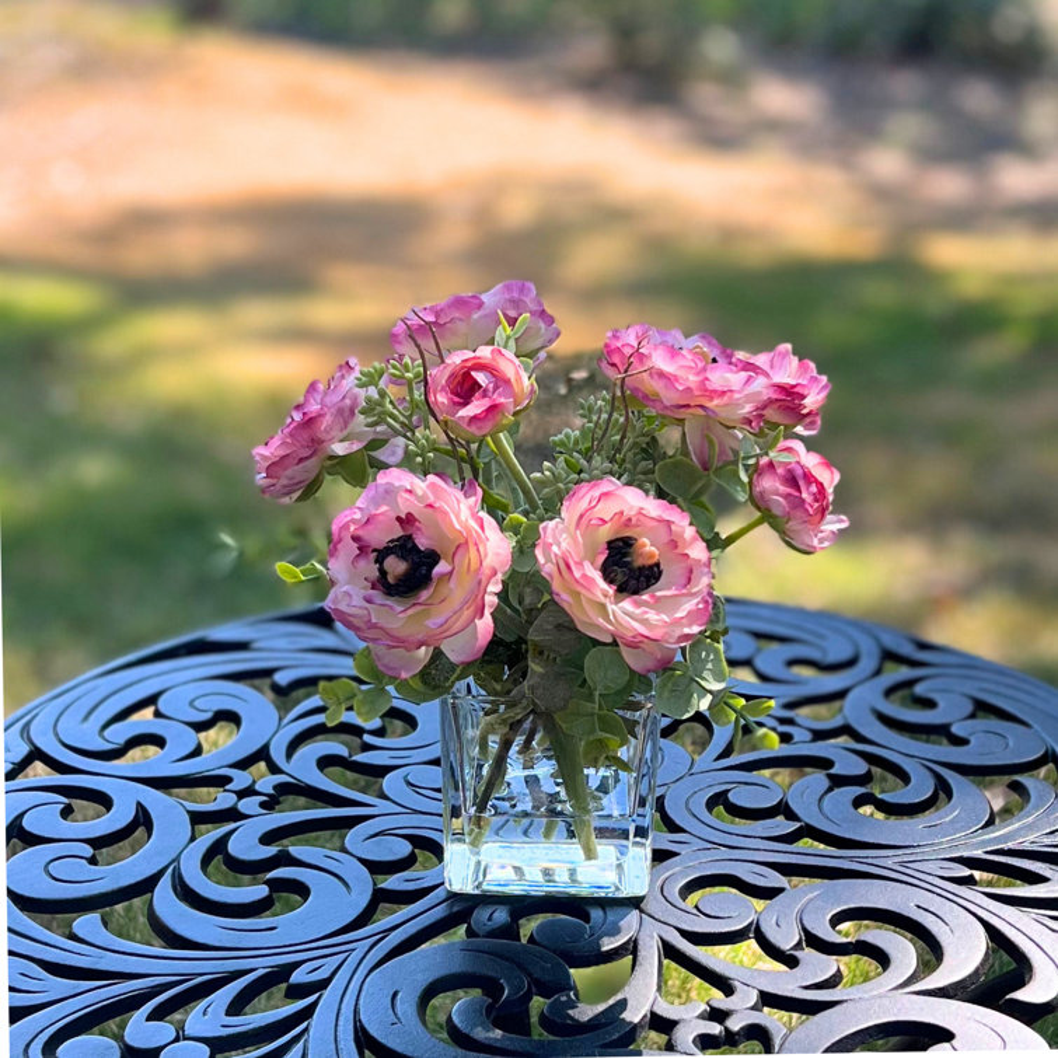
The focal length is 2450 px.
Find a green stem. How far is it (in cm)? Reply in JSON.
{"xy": [572, 782], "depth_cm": 121.2}
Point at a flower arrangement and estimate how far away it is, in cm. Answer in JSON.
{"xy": [557, 530], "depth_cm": 111.4}
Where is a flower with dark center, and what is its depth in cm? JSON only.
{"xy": [628, 571], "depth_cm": 111.6}
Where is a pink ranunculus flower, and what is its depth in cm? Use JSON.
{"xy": [418, 571], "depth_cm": 111.4}
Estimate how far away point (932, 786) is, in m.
1.41
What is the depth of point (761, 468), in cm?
117.3
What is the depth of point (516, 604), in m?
1.17
